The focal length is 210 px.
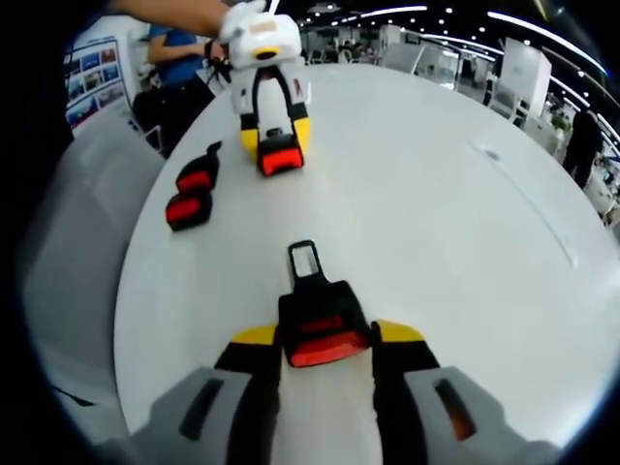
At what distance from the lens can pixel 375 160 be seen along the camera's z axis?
24.1 centimetres

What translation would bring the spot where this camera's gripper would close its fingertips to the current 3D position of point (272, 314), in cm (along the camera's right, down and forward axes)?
(-3.7, -0.5, 0.9)

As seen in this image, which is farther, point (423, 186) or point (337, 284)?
point (423, 186)

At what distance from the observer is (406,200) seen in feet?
0.64

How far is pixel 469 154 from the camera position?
25.8cm

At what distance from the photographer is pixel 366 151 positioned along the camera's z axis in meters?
0.26

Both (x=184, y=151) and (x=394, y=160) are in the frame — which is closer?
(x=394, y=160)

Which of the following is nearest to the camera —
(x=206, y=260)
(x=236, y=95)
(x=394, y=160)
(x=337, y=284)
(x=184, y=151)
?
(x=337, y=284)

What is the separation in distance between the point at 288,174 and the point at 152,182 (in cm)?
28.8

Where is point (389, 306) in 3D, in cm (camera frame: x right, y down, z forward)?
(4.9, 5.1, 13.2)

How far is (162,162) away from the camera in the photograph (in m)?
0.31

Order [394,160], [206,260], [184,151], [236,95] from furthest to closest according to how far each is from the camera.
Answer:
[184,151], [394,160], [236,95], [206,260]

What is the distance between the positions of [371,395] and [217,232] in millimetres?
191

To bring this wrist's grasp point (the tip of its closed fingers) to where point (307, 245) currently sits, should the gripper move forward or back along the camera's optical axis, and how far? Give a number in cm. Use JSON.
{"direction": "forward", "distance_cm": 3.8}

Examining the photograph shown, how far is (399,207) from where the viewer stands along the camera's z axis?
0.617ft

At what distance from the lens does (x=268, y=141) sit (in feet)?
0.76

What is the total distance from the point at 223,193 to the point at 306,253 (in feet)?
0.45

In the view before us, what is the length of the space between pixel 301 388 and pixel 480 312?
0.474 ft

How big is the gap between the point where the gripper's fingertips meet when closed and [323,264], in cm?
4.9

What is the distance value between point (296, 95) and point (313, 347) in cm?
25.5

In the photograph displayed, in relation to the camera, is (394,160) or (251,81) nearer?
(251,81)

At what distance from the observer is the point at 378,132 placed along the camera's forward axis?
29.5cm

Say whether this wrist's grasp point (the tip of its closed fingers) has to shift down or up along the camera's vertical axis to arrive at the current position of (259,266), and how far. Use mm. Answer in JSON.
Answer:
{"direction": "up", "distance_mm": 36}

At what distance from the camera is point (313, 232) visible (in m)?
0.18

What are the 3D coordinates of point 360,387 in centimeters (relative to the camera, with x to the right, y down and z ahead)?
(2.6, 9.5, 10.0)

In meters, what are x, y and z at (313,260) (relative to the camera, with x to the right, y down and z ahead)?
(-0.005, 0.020, 0.157)

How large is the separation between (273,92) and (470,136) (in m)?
0.59
